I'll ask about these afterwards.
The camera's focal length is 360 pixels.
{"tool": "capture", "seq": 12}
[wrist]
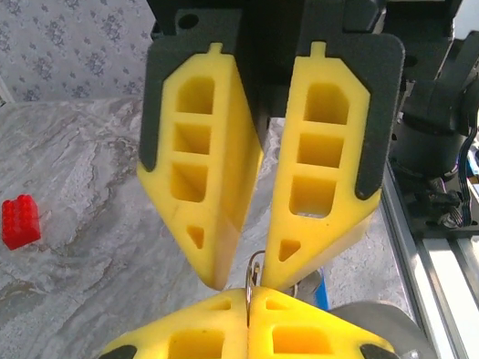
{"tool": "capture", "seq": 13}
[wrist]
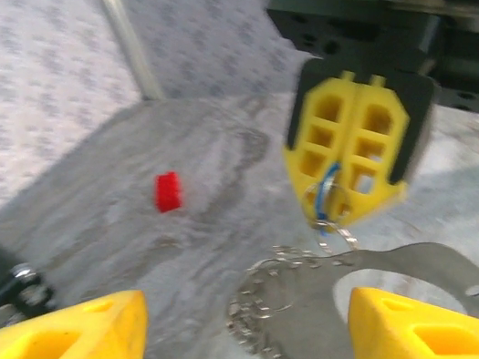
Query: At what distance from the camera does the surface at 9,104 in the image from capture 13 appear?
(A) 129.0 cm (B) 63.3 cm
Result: B
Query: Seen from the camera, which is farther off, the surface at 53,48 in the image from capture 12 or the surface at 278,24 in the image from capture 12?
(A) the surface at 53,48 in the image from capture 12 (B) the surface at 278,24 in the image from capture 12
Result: A
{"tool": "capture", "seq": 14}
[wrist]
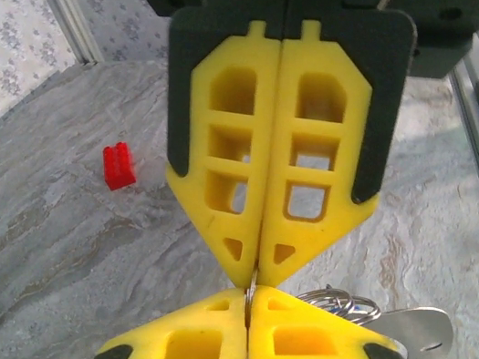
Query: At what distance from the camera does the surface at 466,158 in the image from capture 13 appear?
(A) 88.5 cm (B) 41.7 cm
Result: B
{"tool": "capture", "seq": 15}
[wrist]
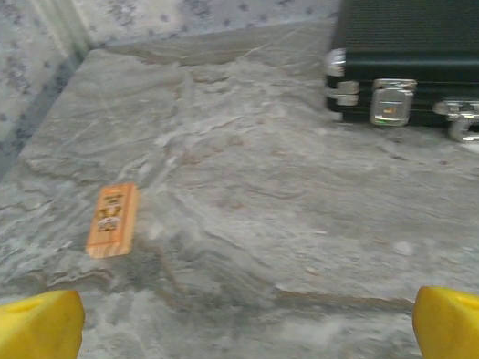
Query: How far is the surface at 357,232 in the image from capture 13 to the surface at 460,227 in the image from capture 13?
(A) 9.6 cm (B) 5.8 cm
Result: A
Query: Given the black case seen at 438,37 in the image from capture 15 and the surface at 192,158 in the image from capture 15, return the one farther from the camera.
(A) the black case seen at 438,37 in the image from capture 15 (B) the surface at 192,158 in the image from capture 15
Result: B
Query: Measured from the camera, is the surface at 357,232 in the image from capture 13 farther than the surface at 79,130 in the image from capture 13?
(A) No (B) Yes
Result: A
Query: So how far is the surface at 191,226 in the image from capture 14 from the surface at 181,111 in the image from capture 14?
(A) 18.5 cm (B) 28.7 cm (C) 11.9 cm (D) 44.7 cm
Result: B
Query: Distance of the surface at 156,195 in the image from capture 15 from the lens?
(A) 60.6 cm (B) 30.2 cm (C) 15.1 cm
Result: B
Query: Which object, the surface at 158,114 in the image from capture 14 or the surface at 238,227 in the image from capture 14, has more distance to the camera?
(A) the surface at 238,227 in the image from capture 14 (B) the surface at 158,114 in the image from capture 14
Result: B
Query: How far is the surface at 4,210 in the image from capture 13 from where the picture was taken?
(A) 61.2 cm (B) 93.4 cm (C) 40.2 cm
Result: A
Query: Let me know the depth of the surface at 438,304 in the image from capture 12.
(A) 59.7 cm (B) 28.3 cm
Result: B
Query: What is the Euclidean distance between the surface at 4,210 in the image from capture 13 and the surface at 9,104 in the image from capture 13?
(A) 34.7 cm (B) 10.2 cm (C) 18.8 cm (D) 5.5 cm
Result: C
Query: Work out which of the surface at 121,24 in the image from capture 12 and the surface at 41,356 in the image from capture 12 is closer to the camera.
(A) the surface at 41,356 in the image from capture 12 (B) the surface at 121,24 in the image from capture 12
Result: A
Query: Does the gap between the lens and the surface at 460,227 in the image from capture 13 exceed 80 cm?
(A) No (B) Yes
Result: A
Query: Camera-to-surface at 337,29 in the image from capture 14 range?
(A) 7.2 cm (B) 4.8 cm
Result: A
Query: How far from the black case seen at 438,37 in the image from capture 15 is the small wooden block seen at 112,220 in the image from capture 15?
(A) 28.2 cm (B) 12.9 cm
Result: A
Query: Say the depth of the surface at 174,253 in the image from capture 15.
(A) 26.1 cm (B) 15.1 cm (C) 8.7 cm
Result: A
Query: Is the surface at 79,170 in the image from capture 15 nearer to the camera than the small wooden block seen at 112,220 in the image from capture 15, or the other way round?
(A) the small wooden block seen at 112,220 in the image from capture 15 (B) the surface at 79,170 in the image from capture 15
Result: A
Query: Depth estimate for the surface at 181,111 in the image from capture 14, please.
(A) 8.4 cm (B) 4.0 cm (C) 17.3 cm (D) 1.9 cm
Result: A
